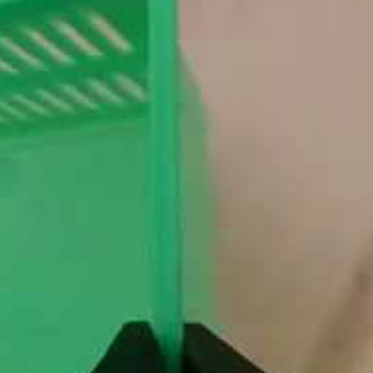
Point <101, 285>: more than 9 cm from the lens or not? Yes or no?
Yes.
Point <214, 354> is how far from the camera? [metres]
0.089 m.
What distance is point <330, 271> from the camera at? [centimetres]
20.2 cm.
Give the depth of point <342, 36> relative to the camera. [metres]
0.210 m.
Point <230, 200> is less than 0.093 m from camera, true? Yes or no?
No.
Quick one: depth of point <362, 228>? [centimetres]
20.3 cm.
